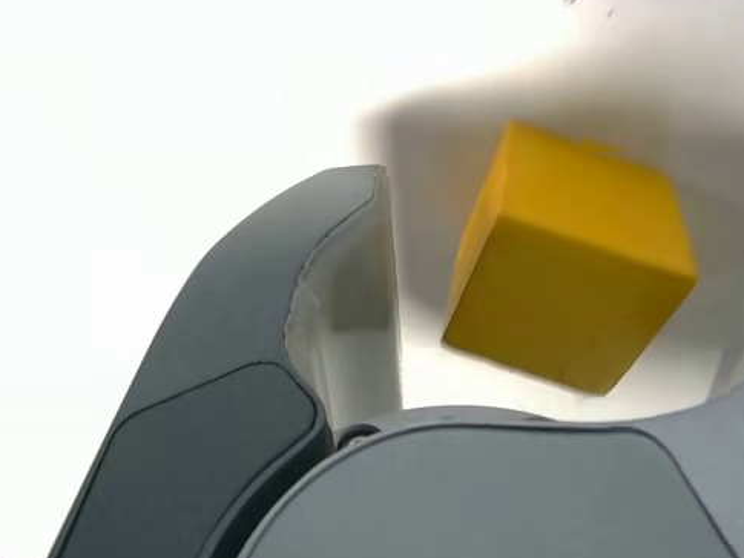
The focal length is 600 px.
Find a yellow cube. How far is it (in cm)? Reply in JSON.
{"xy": [576, 264], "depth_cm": 11.7}
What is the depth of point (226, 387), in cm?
7.2
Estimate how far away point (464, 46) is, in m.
0.137
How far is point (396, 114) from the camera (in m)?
0.152
